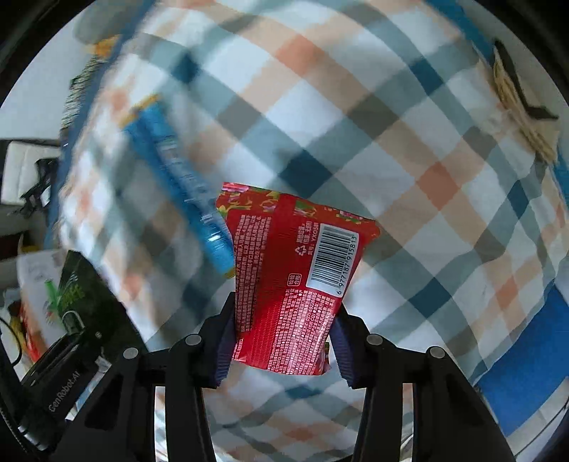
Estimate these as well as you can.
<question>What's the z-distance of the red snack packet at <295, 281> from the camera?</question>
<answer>9.1 centimetres</answer>
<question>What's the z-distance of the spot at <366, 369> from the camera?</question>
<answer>6.2 centimetres</answer>
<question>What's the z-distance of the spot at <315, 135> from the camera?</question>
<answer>12.9 centimetres</answer>
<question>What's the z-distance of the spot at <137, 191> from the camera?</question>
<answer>15.2 centimetres</answer>
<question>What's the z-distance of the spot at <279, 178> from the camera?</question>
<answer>13.9 centimetres</answer>
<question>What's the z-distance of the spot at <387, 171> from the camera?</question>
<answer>12.4 centimetres</answer>
